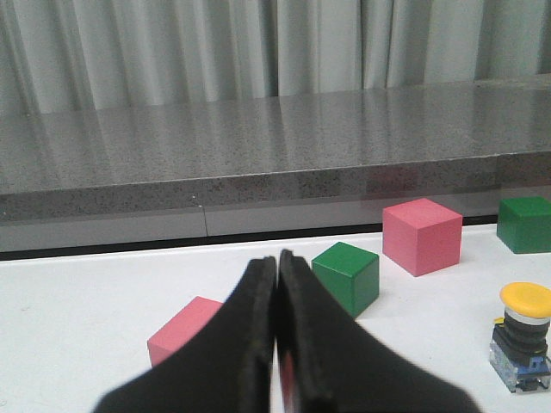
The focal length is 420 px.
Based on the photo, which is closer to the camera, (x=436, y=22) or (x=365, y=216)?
(x=365, y=216)

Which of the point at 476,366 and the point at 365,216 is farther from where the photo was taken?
the point at 365,216

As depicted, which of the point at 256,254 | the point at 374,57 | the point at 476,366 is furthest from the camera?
the point at 374,57

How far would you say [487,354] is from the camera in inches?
13.96

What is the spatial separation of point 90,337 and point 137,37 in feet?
2.71

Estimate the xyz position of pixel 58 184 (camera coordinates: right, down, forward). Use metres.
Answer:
(-0.279, -0.004, 0.544)

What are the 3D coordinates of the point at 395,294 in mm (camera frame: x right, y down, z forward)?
(123, 111, 437)

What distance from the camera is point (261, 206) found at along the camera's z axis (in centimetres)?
55.0

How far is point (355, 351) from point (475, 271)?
0.45m

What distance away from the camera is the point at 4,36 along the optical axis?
106.3 cm

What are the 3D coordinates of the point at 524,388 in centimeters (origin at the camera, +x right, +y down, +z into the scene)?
(18.6, 15.0, 31.7)

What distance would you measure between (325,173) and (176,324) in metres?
0.27

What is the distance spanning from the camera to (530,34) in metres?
1.09

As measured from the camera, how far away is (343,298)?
0.40 m

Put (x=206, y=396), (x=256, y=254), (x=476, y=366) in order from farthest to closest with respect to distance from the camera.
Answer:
(x=256, y=254) → (x=476, y=366) → (x=206, y=396)

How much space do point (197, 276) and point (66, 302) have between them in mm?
143

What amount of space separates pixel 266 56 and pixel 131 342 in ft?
2.79

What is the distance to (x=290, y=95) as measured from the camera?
1108 millimetres

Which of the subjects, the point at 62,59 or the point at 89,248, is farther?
the point at 62,59

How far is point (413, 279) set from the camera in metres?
0.46

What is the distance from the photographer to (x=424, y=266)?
0.46 metres

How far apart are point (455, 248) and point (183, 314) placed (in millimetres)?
303

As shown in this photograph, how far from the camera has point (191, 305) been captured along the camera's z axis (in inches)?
13.58
